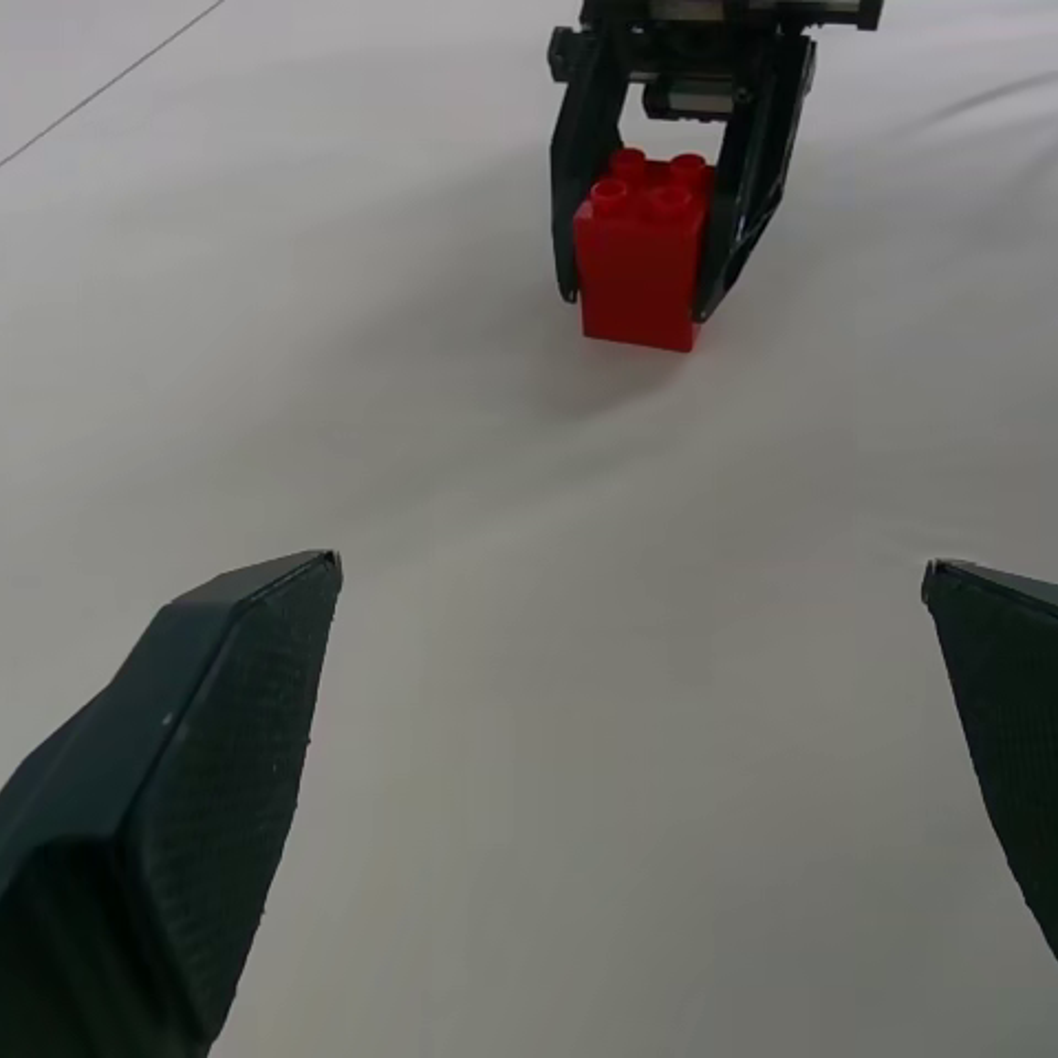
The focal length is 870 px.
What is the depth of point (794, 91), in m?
0.223
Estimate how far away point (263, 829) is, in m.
0.076
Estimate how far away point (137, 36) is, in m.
0.440
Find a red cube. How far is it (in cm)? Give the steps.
Location: (644, 245)
Endpoints: (627, 343), (647, 159)
Apparent size = √((647 − 627)² + (343 − 159)²) = 185 px
Real size ≈ 4.9 cm
Depth = focal length × real size ÷ apparent size = 870 × 4.9 ÷ 185 = 23.0 cm
